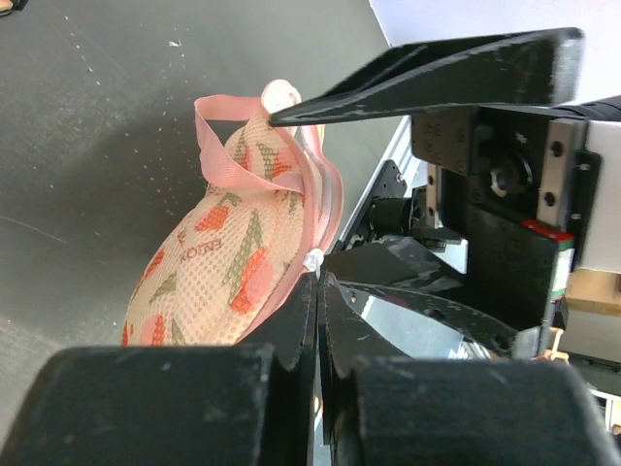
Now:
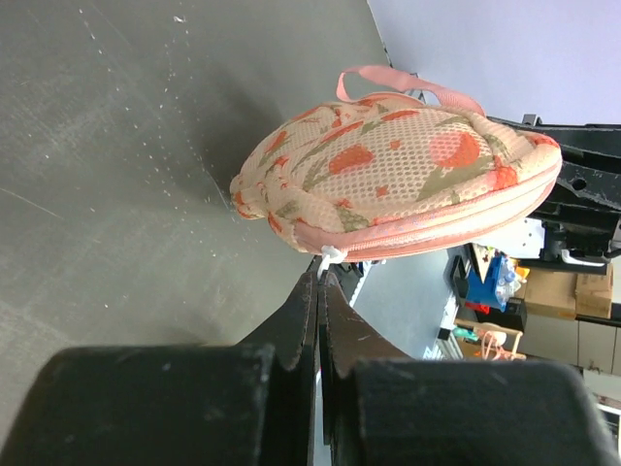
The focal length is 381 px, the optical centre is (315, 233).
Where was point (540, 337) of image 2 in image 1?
[584, 334]
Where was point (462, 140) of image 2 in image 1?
moved
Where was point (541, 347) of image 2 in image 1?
[585, 344]
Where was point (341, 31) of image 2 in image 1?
[343, 38]
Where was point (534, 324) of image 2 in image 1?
[576, 321]
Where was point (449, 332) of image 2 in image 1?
hidden
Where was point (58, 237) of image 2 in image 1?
[66, 261]
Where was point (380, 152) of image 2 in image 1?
moved
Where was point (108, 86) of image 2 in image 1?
[107, 115]
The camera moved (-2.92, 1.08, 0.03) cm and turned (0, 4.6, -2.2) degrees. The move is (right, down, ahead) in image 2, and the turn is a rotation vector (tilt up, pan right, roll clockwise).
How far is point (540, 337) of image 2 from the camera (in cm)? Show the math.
In image 1: (584, 334)
Lens distortion: small
Without the rotation = (584, 334) rotated by (0, -4.6, 2.2) degrees = (537, 338)
Shift in x = 537 − 540 = -3 px, too small to triangulate
Depth by eye ≈ 416.8 cm
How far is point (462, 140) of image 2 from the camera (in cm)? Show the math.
In image 1: it moved, so can't triangulate
Depth by eye ≈ 20.6 cm
